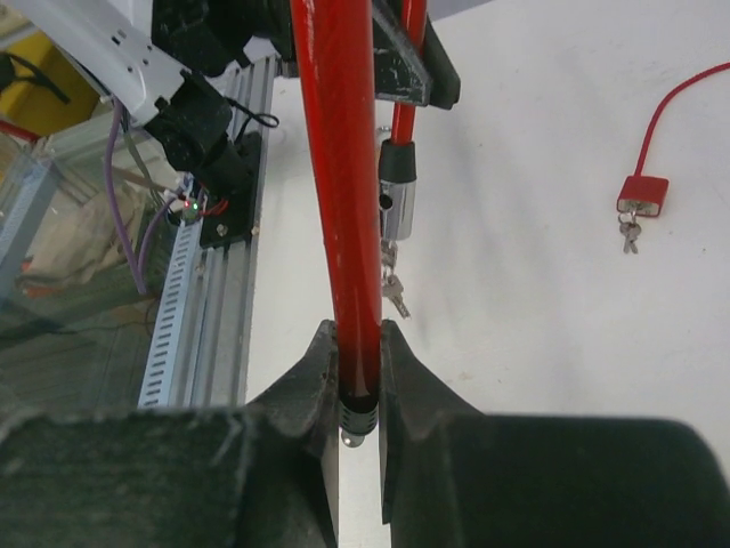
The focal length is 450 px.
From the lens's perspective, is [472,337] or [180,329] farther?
[180,329]

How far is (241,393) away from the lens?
1.383 ft

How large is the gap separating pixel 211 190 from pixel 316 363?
1.682 feet

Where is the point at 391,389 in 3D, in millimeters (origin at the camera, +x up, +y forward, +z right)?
(-22, 89, 5)

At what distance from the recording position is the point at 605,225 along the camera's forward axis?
0.393m

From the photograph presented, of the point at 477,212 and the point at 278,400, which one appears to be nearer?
the point at 278,400

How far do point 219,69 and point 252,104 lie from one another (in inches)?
13.97

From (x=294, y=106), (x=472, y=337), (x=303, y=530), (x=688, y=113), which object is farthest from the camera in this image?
(x=294, y=106)

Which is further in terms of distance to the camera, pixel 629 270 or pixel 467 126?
pixel 467 126

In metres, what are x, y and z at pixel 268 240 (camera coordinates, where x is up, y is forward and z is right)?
(0.043, 0.518, -0.114)

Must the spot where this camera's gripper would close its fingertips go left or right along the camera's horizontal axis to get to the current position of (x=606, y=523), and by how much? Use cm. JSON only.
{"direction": "right", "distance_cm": 1.8}

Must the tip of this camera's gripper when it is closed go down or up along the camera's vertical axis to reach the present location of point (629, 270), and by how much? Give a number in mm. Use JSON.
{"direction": "up", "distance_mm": 24}

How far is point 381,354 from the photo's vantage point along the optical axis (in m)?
0.118

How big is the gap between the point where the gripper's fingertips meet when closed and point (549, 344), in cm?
25.4

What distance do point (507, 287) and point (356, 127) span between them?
13.22 inches

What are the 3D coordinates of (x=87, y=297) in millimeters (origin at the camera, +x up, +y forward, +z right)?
(-41, 892, -567)

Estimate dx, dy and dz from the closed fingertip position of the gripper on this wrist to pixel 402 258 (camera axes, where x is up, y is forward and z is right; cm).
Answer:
(3.6, 29.4, 3.7)

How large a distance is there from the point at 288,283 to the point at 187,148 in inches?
7.28

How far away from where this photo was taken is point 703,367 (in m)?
0.310

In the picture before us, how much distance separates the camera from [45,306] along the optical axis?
0.851m

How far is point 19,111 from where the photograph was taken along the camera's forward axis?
2.275m

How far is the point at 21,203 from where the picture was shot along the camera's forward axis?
2.530 feet

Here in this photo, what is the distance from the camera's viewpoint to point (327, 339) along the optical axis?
0.121 meters

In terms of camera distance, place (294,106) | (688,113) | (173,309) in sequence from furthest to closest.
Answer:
1. (294,106)
2. (173,309)
3. (688,113)

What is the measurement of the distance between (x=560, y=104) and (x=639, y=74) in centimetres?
8.6

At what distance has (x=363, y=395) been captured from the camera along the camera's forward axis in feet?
0.399

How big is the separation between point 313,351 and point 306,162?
1.626 feet
